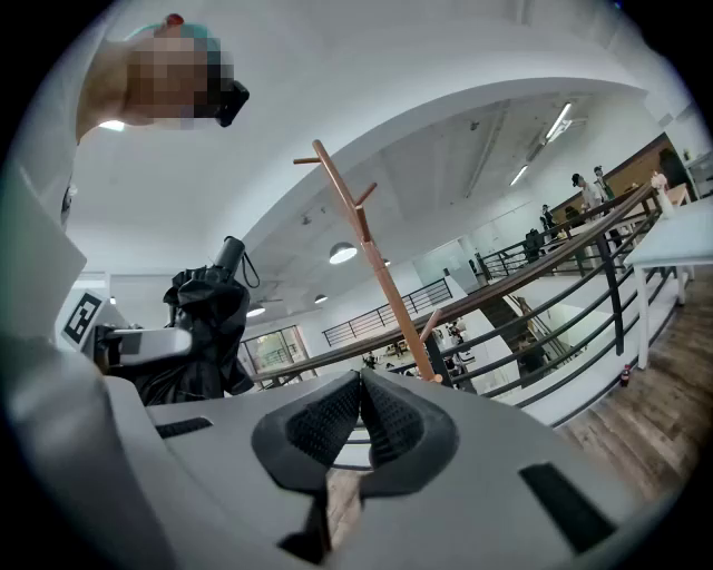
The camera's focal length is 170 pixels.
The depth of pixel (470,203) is 5.57 metres.
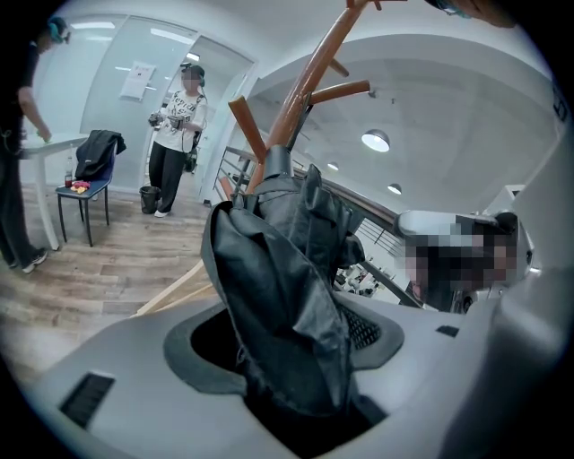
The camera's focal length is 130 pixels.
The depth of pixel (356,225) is 0.58 metres.
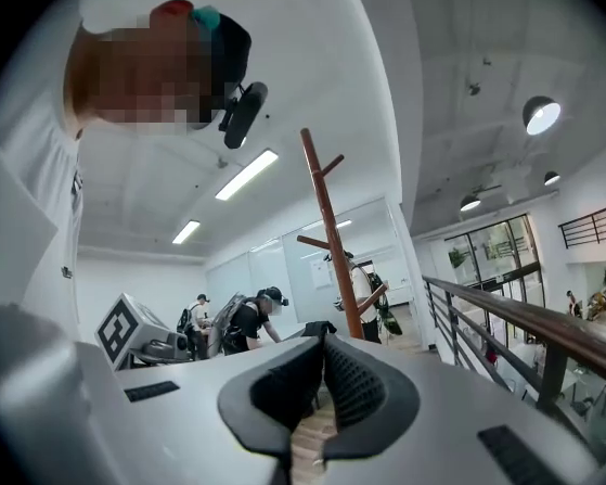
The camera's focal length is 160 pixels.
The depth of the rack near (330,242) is 0.41 metres.
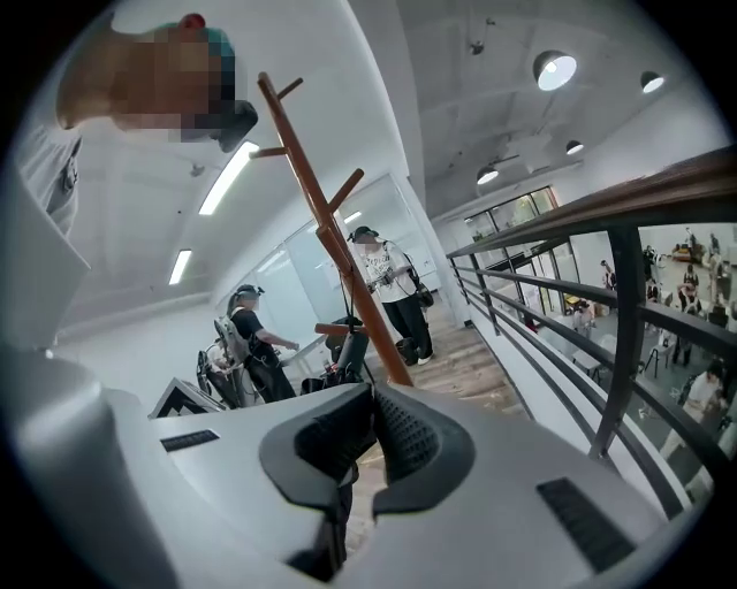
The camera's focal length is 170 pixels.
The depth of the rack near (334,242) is 0.21 metres.
